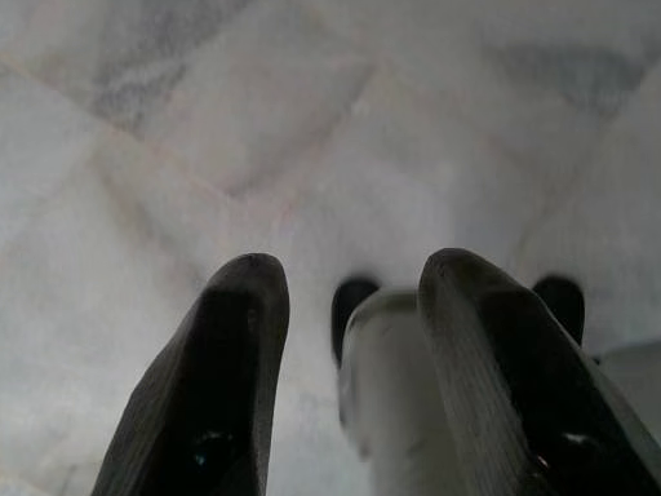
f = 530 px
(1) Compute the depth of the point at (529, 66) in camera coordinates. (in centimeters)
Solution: About 65.7 centimeters
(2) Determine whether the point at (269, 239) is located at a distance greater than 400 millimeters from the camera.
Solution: Yes
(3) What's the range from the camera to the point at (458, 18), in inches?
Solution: About 25.8 inches
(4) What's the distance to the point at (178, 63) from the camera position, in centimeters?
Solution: About 66.2 centimeters
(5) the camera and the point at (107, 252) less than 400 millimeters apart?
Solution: No
